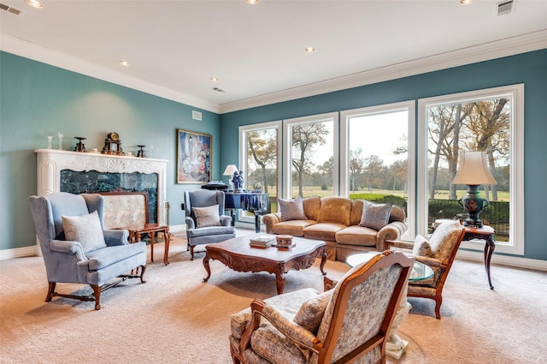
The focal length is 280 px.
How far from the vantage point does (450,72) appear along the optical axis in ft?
15.0

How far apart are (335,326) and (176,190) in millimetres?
6044

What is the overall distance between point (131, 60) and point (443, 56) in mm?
5244

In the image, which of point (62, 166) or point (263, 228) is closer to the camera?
point (62, 166)

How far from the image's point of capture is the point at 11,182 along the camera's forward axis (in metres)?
4.23

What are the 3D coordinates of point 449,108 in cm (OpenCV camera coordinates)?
(300, -125, 471)

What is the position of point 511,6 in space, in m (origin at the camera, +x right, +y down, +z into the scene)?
(2.79, -2.05, 3.24)

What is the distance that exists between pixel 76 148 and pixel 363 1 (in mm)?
4994

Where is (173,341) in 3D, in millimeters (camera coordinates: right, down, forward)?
(-767, 1215, 2117)

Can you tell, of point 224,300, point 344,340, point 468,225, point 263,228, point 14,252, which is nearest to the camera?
point 344,340

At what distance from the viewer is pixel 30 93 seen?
4.38m

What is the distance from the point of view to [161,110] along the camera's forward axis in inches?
248

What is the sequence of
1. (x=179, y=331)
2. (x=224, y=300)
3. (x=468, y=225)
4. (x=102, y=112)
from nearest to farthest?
(x=179, y=331) < (x=224, y=300) < (x=468, y=225) < (x=102, y=112)

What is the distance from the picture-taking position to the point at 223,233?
4.49 meters

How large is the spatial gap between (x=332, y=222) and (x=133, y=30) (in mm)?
4246

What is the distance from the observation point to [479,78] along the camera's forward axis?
14.2 feet

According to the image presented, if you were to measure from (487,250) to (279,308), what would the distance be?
3.19m

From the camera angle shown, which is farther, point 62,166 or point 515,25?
point 62,166

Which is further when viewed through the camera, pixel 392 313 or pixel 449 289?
pixel 449 289

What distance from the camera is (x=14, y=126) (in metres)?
4.24

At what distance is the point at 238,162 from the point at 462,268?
5.25m

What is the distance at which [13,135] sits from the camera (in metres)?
4.23

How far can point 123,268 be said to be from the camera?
115 inches
